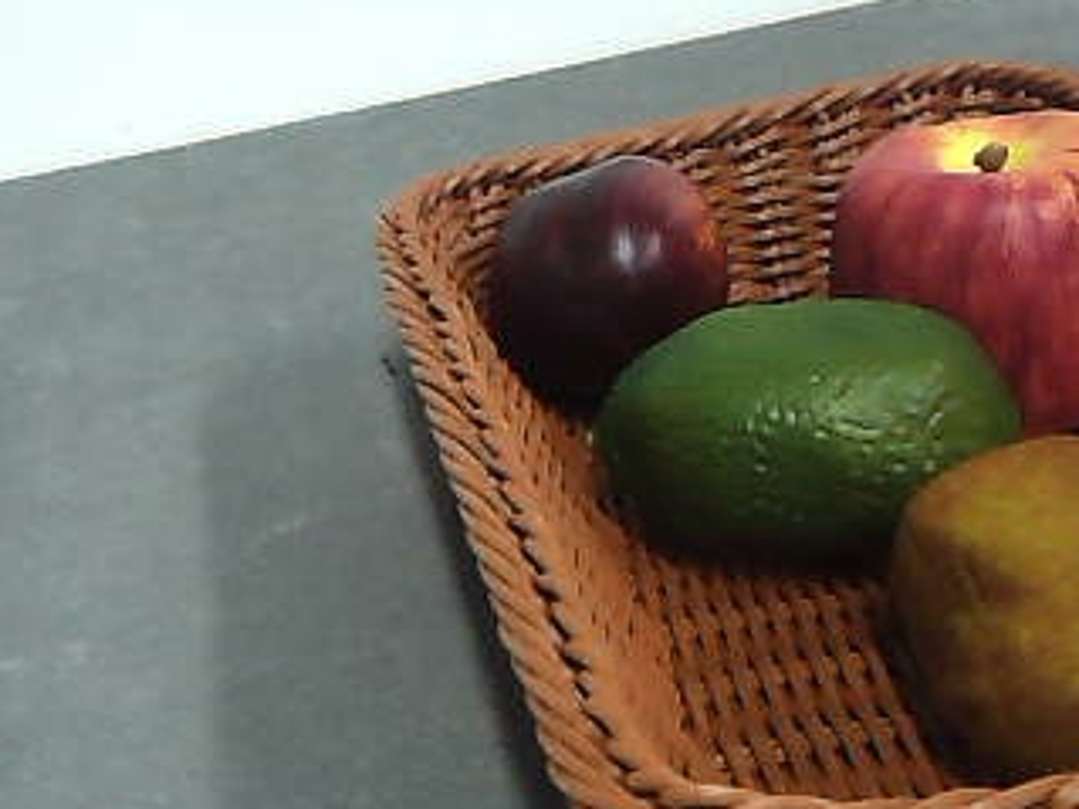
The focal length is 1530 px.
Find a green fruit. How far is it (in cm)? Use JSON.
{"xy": [779, 424], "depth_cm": 30.9}
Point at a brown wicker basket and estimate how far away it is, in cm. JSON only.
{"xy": [725, 729], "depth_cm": 29.8}
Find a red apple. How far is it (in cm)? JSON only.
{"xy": [1019, 221], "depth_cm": 32.6}
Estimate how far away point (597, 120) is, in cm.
64.4
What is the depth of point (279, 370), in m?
0.491
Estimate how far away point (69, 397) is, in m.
0.501
